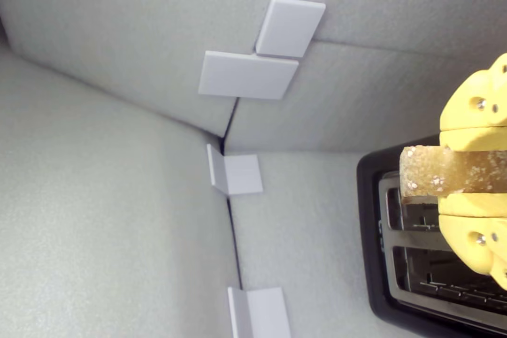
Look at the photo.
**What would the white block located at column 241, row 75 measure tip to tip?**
0.129 meters

